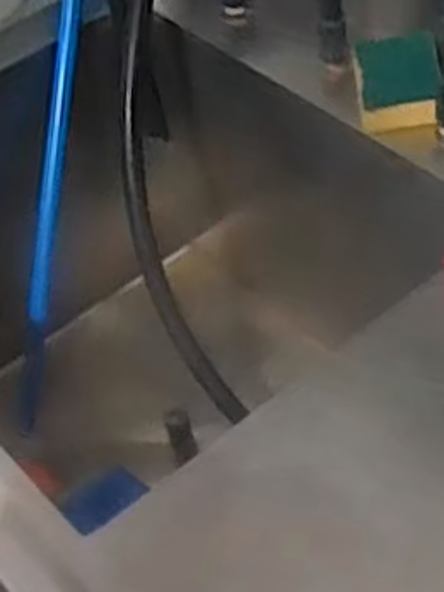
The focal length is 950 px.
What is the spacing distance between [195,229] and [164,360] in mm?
211

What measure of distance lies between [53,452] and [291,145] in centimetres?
46.5

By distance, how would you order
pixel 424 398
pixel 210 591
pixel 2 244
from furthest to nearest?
pixel 2 244
pixel 424 398
pixel 210 591

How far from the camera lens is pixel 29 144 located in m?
1.147

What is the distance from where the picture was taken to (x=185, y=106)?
1168mm

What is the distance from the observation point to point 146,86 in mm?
1153

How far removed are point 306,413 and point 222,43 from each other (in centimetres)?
51.6

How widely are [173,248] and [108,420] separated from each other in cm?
26.5

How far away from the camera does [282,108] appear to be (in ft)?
3.668

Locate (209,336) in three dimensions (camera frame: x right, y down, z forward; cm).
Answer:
(-1.7, 5.8, 133.5)

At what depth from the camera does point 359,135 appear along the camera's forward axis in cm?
90.4

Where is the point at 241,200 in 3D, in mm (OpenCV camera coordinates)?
(26, -117, 1243)

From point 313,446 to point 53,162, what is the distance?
54.9cm

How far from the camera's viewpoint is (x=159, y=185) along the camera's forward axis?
127.7 cm

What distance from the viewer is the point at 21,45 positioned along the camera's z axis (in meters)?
1.105

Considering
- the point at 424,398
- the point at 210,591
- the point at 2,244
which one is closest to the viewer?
the point at 210,591

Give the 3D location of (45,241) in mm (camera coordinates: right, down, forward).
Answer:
(-196, -57, 1107)

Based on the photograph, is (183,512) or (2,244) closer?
(183,512)

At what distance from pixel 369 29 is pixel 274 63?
0.103 metres

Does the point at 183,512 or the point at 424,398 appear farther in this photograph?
the point at 424,398

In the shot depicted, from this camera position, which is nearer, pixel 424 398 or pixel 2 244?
pixel 424 398

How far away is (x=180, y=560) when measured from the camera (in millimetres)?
603

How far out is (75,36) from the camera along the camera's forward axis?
108.0 cm
